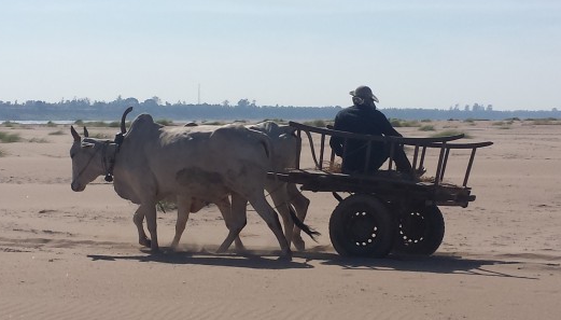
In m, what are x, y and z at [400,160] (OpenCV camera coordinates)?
(1.54, 0.00, 13.54)

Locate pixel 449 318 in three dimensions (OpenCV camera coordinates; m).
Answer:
(1.57, 1.47, 9.76)

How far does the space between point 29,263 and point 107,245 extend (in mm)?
2563

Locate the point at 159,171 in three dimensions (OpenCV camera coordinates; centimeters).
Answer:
(-168, 16, 1447)

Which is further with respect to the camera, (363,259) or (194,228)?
(194,228)

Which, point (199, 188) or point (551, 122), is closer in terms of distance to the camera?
point (199, 188)

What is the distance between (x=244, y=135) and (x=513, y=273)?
391cm

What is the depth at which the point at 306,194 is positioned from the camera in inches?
863

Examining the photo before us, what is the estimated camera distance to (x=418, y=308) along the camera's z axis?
10.1 metres

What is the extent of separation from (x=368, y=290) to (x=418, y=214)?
3324 mm

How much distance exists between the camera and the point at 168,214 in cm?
1896

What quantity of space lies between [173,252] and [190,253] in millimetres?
232

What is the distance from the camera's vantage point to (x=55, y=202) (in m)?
20.5

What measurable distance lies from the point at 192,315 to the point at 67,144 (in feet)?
101

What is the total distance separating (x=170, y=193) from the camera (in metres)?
14.5

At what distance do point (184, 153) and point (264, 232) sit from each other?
128 inches

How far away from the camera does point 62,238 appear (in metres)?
15.4

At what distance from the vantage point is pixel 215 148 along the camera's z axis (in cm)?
1391

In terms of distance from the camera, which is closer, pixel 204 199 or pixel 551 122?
pixel 204 199

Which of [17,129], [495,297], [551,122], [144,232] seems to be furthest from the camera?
[551,122]

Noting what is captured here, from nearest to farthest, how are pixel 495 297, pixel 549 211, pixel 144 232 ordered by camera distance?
pixel 495 297, pixel 144 232, pixel 549 211

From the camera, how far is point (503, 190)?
22704mm

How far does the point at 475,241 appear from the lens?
618 inches
